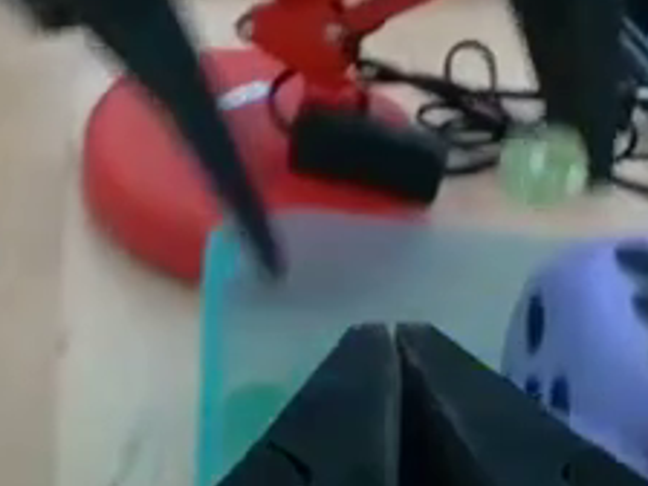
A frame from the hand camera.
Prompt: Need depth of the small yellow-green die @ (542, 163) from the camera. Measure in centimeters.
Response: 20.8

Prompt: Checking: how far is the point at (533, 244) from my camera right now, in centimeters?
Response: 30.0

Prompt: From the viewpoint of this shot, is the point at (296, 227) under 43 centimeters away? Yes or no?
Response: Yes

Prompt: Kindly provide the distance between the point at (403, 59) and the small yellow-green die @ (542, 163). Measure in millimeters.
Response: 313

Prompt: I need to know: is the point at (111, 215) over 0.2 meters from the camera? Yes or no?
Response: Yes

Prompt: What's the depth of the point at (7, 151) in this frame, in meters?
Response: 0.397

